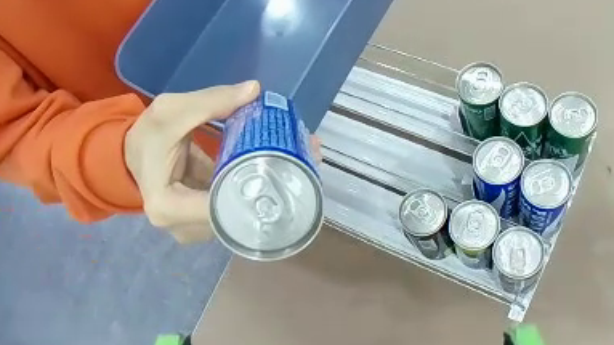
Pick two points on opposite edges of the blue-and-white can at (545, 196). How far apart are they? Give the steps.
Real size ≈ 4.8 cm
Edge pixels: (521, 186), (566, 205)
Size in pixels = √((566 − 521)² + (205 − 186)²) = 49 px
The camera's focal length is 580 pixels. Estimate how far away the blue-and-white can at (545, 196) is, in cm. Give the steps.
Depth = focal length × real size ÷ size in pixels = 580 × 4.8 ÷ 49 = 56.8 cm
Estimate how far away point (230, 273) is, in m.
0.744
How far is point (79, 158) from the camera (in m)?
0.442
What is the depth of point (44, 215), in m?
1.977
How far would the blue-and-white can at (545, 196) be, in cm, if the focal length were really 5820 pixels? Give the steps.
Depth = focal length × real size ÷ size in pixels = 5820 × 4.8 ÷ 49 = 570.1 cm
